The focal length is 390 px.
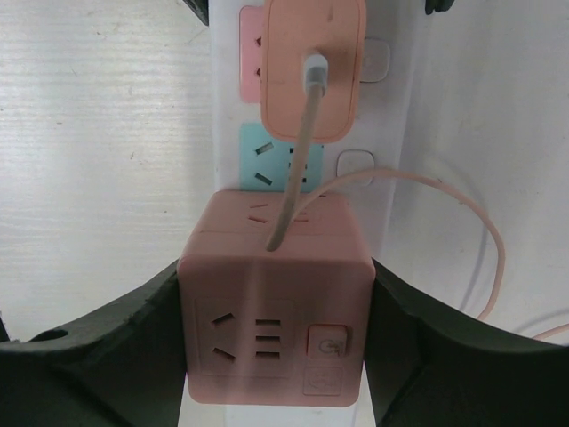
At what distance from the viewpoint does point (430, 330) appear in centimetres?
7.6

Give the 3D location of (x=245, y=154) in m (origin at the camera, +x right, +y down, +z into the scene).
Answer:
(-0.015, -0.023, 0.149)

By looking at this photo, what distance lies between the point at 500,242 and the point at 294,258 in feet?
0.483

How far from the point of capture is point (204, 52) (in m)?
0.168

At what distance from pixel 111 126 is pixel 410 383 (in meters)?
0.168

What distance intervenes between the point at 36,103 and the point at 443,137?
19.3 cm

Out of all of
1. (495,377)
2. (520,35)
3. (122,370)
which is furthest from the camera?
(520,35)

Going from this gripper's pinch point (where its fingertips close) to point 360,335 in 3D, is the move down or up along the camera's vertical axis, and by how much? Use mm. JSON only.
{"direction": "down", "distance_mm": 20}

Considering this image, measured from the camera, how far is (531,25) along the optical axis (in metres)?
0.160

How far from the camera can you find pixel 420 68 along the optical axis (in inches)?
6.62

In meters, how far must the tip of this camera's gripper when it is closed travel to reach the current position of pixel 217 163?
0.044

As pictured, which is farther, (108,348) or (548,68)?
(548,68)

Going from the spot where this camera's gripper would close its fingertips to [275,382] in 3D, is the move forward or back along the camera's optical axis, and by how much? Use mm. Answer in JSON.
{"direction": "back", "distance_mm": 29}

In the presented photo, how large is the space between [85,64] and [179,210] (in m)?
0.079

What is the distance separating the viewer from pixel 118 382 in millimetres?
74

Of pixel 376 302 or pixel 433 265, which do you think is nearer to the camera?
pixel 376 302

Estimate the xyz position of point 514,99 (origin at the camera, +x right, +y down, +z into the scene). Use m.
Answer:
(0.103, -0.052, 0.173)

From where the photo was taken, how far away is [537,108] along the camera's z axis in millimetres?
174

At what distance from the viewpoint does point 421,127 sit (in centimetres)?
17.9

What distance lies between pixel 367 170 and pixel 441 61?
6.1cm

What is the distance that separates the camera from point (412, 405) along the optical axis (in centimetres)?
8.4

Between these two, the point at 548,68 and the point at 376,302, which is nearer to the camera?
the point at 376,302

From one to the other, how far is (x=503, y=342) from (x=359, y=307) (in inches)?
1.99

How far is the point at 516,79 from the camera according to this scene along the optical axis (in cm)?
16.9

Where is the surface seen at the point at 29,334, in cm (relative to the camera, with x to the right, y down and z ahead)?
(-16.3, 7.7, 24.1)

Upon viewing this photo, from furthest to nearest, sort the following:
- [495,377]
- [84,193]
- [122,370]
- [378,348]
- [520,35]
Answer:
1. [84,193]
2. [520,35]
3. [378,348]
4. [122,370]
5. [495,377]

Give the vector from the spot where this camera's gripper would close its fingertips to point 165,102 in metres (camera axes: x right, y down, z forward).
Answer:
(-0.052, -0.068, 0.028)
